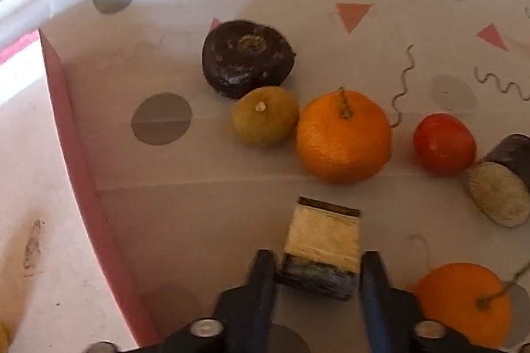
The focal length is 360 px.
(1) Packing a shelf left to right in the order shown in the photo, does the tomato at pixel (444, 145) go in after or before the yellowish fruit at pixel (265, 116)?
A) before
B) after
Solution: B
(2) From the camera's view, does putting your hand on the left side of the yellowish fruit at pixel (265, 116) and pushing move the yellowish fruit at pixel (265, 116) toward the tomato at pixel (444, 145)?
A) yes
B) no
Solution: A
